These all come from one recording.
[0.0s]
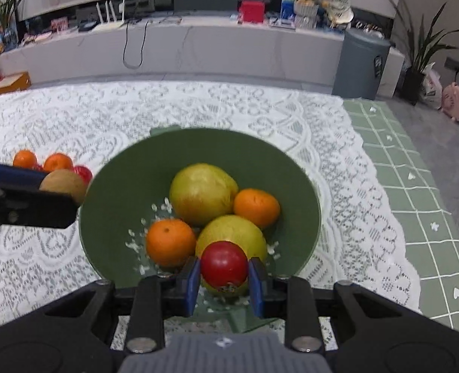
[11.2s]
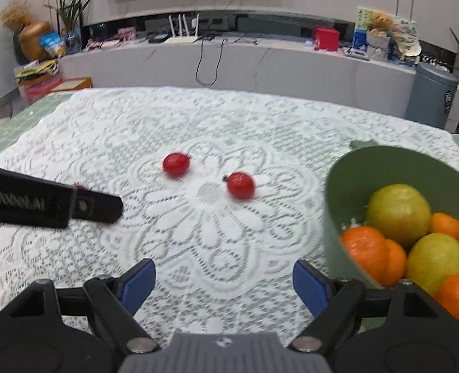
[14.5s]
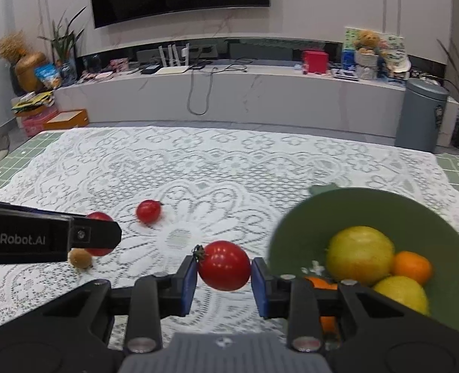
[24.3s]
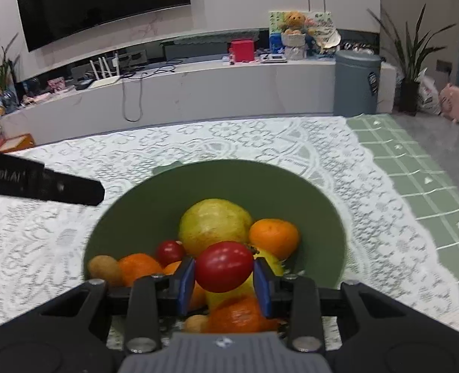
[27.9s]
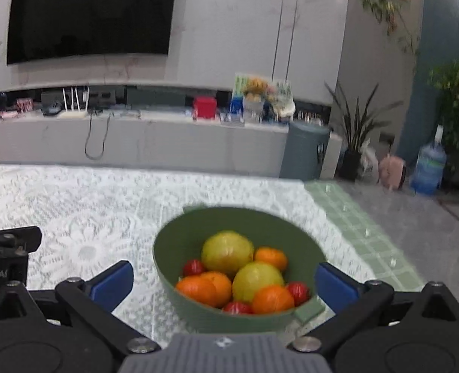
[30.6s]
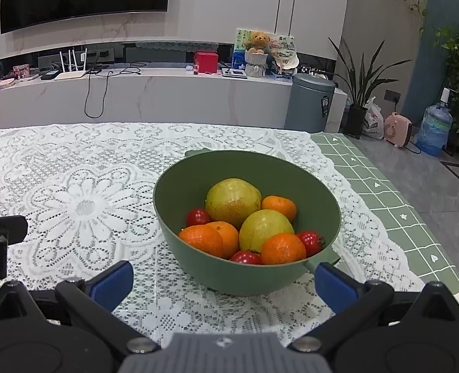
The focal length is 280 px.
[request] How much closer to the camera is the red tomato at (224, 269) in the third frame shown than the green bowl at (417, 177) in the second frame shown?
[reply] 110mm
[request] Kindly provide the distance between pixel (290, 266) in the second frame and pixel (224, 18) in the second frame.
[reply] 1745mm
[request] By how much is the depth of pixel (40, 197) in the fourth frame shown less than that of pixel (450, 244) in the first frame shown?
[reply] 173mm
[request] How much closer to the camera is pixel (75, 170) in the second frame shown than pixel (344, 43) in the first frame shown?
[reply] 875mm
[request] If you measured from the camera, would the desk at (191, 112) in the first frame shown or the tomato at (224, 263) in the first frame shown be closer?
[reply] The tomato
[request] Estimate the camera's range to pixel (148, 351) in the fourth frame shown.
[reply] 53mm
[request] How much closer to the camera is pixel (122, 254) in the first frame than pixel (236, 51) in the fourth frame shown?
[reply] 1245mm
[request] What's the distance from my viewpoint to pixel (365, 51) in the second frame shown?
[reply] 1417mm
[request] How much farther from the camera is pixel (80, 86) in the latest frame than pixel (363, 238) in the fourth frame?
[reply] 1168mm
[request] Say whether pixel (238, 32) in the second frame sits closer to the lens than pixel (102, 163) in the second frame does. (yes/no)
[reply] No
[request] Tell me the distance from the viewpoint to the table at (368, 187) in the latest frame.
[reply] 495mm
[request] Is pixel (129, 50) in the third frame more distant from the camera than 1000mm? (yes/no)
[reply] Yes
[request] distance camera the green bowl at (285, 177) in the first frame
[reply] 263mm
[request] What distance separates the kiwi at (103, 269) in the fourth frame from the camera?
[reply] 180mm
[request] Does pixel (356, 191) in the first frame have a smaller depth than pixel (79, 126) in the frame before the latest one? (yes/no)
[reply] Yes
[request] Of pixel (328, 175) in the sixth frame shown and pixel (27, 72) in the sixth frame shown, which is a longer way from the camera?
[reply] Pixel (27, 72) in the sixth frame shown
